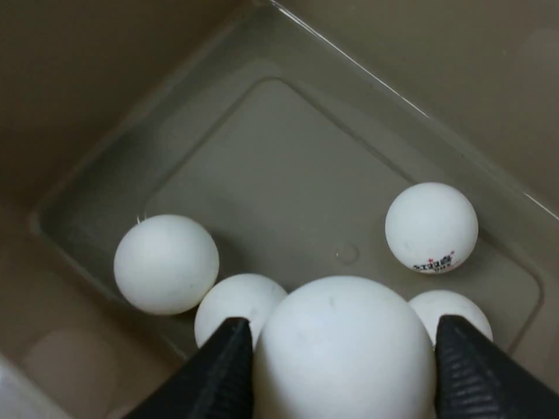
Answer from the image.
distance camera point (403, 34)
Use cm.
24.0cm
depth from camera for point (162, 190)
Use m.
0.240m
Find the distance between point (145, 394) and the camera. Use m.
0.181m
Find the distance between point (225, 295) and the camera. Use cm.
19.3cm
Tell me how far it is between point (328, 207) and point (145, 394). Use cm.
11.1cm
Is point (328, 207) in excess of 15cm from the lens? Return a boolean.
True
